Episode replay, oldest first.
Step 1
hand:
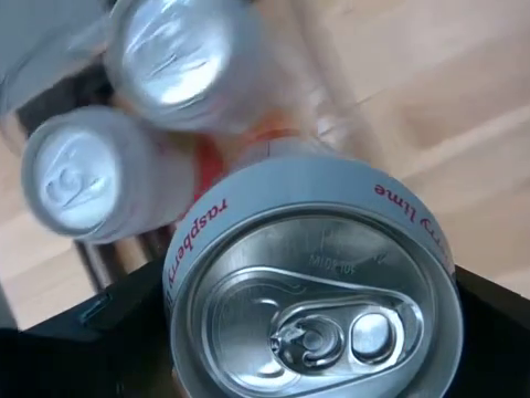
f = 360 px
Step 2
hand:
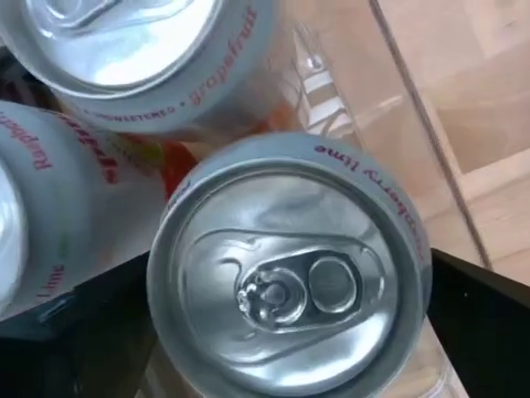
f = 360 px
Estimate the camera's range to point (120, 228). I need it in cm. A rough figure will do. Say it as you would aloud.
twelve centimetres
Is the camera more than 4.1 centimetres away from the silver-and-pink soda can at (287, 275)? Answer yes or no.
yes
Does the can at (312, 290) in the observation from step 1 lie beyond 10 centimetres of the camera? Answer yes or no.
no
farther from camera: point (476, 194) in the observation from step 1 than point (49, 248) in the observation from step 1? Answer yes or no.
no
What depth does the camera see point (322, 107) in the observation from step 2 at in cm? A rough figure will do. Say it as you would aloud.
nineteen centimetres
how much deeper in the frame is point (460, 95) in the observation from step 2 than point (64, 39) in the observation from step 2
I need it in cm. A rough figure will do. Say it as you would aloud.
nine centimetres
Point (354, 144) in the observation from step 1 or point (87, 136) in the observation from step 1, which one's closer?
point (87, 136) in the observation from step 1
